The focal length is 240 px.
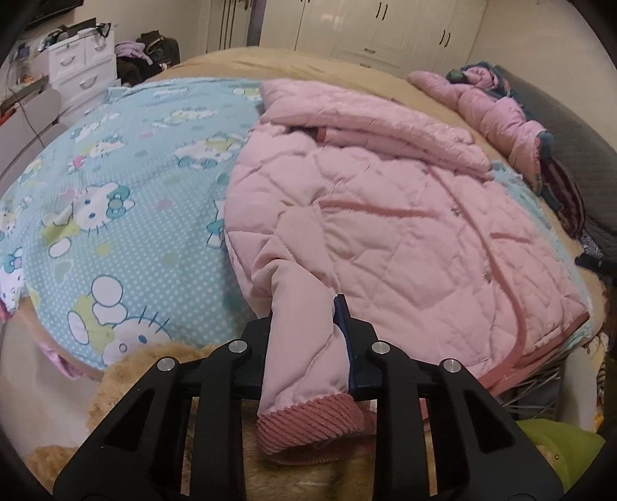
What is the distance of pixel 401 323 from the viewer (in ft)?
0.501

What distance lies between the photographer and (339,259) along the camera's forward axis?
17.6 centimetres

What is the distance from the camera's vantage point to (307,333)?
0.269 feet

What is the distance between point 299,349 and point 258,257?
0.074m

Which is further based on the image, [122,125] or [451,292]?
[122,125]

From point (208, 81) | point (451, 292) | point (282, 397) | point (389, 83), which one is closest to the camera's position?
point (282, 397)

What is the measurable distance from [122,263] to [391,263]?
0.750ft

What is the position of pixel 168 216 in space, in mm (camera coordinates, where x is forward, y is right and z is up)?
(198, -135, 28)

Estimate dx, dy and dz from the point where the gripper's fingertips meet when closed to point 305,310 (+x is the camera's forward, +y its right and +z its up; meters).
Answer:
(-0.040, -0.001, 0.009)

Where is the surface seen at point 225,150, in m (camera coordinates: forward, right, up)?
(0.290, -0.112, 0.129)

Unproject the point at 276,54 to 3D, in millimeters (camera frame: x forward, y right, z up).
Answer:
(1048, -187, 1113)

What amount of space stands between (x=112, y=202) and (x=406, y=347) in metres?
0.310

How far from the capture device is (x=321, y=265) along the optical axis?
143 millimetres

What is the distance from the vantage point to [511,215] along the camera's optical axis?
0.309 metres

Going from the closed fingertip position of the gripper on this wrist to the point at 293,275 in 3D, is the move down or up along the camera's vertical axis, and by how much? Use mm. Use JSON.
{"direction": "up", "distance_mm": 21}

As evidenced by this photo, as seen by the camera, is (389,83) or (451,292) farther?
(389,83)

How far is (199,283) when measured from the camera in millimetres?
170

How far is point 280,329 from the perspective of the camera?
0.083 meters

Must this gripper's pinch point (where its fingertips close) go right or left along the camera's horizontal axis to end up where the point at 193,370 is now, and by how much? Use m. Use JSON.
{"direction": "left", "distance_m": 0.039}

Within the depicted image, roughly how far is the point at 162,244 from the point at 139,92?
58.1 centimetres

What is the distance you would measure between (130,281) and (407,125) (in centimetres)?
40.6

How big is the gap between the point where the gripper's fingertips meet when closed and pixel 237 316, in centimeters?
6.5

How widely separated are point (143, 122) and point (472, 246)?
55.5cm

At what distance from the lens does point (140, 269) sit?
0.161 m

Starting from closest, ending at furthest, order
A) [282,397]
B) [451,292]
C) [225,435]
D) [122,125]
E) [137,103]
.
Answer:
[225,435] < [282,397] < [451,292] < [122,125] < [137,103]

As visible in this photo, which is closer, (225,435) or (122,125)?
(225,435)

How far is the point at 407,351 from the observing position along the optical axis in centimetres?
14.1
